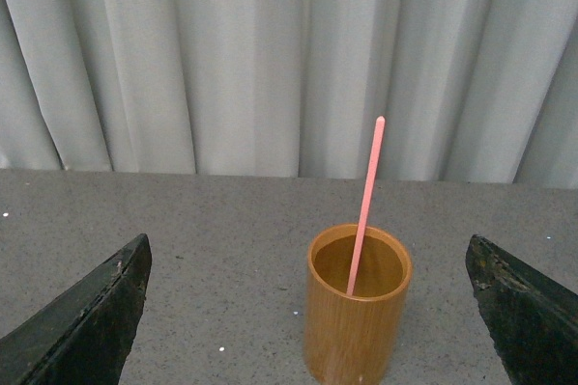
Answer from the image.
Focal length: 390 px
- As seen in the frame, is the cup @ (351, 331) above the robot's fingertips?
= no
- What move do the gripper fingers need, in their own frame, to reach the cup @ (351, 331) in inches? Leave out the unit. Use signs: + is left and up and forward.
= -2.1, -7.4, 4.3
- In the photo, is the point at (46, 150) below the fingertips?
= no
